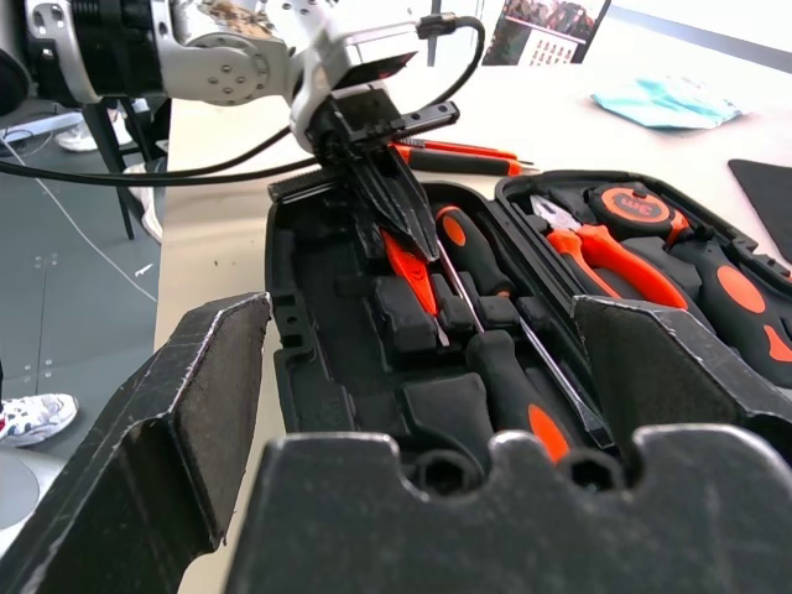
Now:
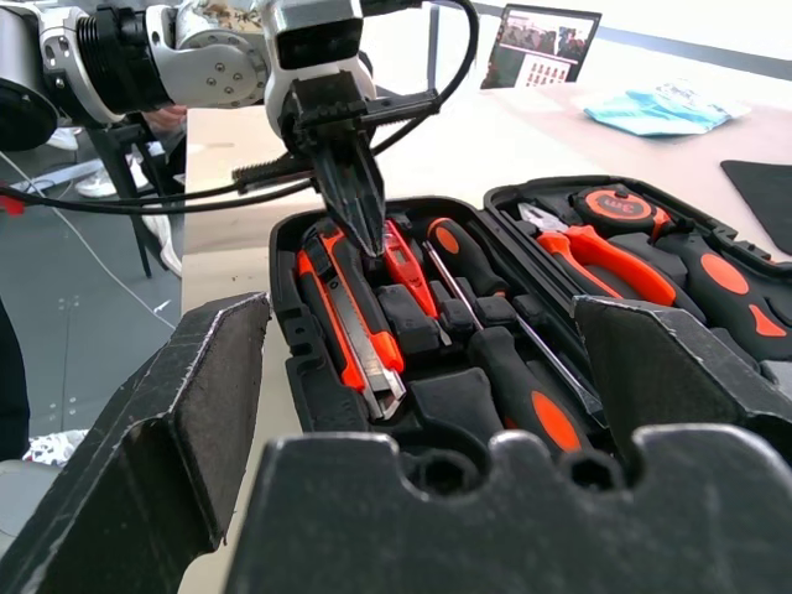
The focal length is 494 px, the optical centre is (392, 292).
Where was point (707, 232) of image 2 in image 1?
[726, 241]
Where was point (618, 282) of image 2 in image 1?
[628, 290]
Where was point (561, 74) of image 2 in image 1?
[567, 54]
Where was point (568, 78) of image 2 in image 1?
[574, 59]
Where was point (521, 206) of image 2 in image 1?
[534, 198]
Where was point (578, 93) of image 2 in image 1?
[585, 76]
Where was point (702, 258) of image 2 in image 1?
[718, 269]
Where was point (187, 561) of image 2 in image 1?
on the gripper
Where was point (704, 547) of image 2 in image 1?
on the gripper
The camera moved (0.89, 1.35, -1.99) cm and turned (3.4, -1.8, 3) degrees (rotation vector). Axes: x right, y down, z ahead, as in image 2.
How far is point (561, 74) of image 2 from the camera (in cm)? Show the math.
Match in image 1: (567, 54)
Lens distortion: small
Corrected for the turn = (567, 54) rotated by (-3.4, 1.8, -3) degrees = (568, 78)
Disparity in x = 568 - 561 = 7 px, too small to triangulate
Depth ≈ 99.9 cm
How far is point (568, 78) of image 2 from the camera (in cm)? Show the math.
Match in image 1: (574, 59)
Lens distortion: small
Corrected for the turn = (574, 59) rotated by (-3.4, 1.8, -3) degrees = (575, 82)
Disparity in x = 575 - 568 = 7 px, too small to triangulate
Depth ≈ 98.3 cm
